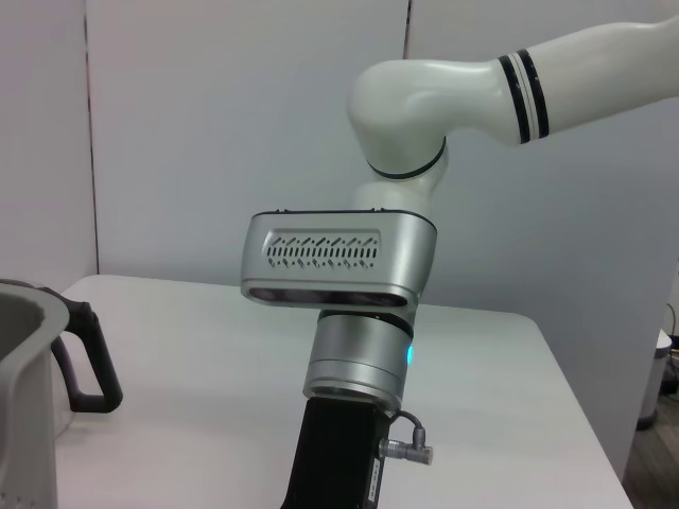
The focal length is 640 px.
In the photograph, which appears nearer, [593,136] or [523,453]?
[523,453]

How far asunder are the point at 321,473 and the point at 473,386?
0.31 metres

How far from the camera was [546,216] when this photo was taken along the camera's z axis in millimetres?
852

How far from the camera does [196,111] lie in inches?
32.54

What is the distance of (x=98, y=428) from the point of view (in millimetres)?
535

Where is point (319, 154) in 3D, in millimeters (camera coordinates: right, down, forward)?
(-16, -136, 845)

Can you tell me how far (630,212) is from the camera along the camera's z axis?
844 mm

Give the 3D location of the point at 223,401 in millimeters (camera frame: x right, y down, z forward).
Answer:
(-99, 130, 588)

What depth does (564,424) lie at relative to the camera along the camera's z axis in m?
0.59

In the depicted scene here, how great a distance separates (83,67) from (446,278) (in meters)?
0.54

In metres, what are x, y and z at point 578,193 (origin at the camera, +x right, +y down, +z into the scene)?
(0.317, -0.084, 0.839)

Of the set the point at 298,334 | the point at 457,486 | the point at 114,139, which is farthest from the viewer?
the point at 114,139

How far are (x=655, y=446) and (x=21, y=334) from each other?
1920mm

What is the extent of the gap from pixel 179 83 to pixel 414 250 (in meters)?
0.56

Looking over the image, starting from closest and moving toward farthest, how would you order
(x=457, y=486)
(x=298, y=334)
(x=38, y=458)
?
(x=38, y=458)
(x=457, y=486)
(x=298, y=334)

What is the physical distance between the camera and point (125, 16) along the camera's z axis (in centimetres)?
78.9

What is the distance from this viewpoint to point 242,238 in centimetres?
88.2

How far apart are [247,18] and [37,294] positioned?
0.58 meters

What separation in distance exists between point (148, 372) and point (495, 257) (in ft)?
1.59

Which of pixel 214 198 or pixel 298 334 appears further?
pixel 214 198

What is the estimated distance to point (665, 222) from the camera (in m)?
0.84

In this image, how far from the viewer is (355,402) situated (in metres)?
0.38

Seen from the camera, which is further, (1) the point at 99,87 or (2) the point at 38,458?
(1) the point at 99,87
